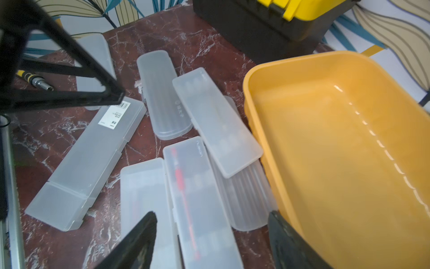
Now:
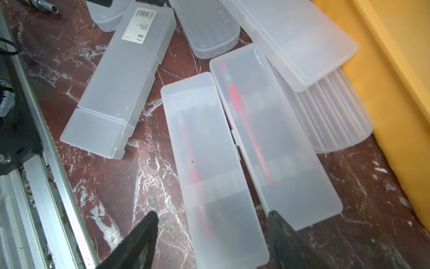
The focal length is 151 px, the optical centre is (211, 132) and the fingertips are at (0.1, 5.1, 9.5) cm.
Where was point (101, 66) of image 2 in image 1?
[78, 143]
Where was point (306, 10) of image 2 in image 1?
[233, 120]
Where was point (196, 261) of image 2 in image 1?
out of view
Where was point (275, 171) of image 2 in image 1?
[202, 246]
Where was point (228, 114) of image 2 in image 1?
[171, 193]
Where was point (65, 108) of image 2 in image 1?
[38, 176]
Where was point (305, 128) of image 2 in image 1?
[229, 208]
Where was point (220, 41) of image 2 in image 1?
[177, 129]
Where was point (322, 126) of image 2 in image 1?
[242, 207]
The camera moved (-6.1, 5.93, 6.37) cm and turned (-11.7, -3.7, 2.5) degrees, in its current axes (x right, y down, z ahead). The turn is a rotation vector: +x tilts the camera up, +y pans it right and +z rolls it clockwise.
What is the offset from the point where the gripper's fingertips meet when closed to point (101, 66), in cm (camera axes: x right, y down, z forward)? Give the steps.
Same point in image 1: (78, 143)
Lens distortion: small, but non-square pixels can throw off triangulation
Estimated depth ≈ 20.2 cm
Right of the camera ≈ -14.7 cm
Down from the camera ≈ -8.3 cm
From the fingertips = (right, down, depth) − fingertips = (-14.7, -8.3, 20.2) − (0.1, 5.1, 9.5) = (-14.8, -13.4, 10.7) cm
Would the fingertips close on that exact spot? no
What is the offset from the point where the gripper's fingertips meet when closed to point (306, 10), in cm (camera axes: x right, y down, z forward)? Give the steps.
Same point in image 1: (233, 120)
Lens distortion: small, but non-square pixels can throw off triangulation
Estimated depth ≈ 18.0 cm
Right of the camera ≈ 11.3 cm
Down from the camera ≈ -13.6 cm
From the fingertips = (right, down, depth) − fingertips = (11.3, -13.6, 18.0) − (0.1, 5.1, 9.5) = (11.2, -18.7, 8.5) cm
Would the fingertips close on that exact spot? no
